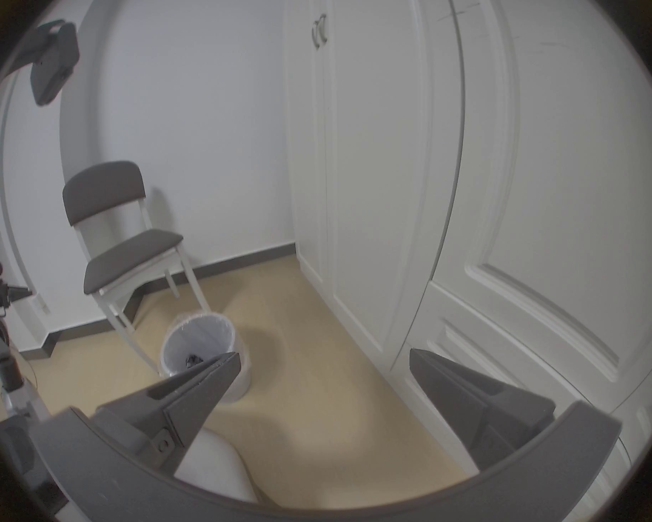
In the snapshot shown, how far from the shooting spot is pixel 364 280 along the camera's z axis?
19.81 inches

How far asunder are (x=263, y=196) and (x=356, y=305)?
0.834 metres

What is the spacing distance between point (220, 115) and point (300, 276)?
3.286 ft

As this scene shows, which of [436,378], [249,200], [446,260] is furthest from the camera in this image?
[249,200]

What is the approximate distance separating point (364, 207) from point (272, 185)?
794 millimetres

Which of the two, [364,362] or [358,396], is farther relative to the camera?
[364,362]

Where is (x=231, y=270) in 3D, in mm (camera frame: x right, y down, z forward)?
(-624, 64, 1134)

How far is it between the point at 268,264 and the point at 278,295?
33.5cm

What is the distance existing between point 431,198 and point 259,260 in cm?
112.9

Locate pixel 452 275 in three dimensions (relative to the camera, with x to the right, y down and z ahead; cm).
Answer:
(20.4, 2.3, 26.4)

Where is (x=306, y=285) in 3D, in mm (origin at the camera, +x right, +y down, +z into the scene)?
(-108, 134, 1023)

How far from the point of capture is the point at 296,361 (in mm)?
624

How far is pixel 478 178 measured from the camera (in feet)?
0.614

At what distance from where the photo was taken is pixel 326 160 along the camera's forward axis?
0.516m

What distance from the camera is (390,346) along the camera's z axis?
460mm

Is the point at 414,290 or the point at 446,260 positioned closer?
the point at 446,260

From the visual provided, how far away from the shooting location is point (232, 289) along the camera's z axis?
976 mm

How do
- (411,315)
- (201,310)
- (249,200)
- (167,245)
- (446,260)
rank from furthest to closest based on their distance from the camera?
(249,200) → (201,310) → (167,245) → (411,315) → (446,260)

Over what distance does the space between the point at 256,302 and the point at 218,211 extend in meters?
0.562

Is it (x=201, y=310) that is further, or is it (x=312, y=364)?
(x=201, y=310)

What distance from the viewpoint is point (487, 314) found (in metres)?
0.218

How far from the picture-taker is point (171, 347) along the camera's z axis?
39.9 centimetres

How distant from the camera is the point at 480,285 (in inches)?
8.72
